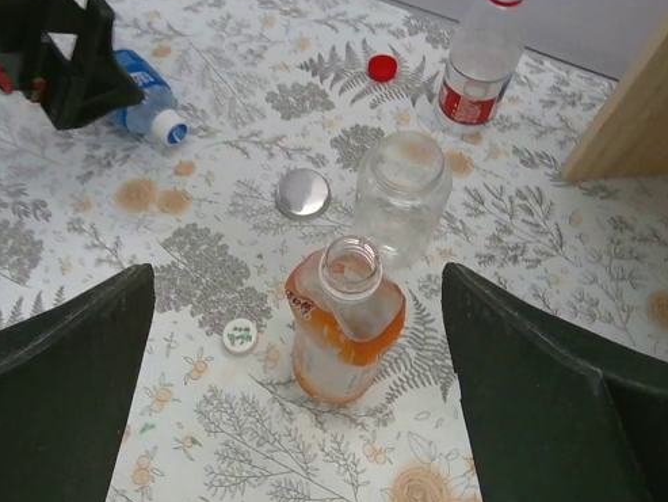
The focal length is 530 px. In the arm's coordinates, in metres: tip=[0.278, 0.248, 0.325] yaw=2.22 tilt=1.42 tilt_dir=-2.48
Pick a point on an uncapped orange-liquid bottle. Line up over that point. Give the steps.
Uncapped orange-liquid bottle: at (342, 331)
Spot straight below the gripper: (324, 440)
Error right in the picture ≈ 0.014 m
Error up in the picture ≈ 0.030 m
Picture right, in the arm's axes = (cos(yaw), sin(yaw)) = (cos(2.22), sin(2.22)) = (-0.605, 0.797)
Picture up, in the arm's axes = (-sin(yaw), cos(yaw)) = (-0.797, -0.605)
Move = error right × picture right + error up × picture up = 0.014 × (-0.605, 0.797) + 0.030 × (-0.797, -0.605) = (-0.032, -0.007) m
New position = tip + move = (0.278, 0.248) + (-0.032, -0.007) = (0.246, 0.241) m
Distance to move = √((-0.032)² + (-0.007)²) = 0.033 m
Lined up already (within 0.02 m)? 0.033 ≥ 0.02, so no
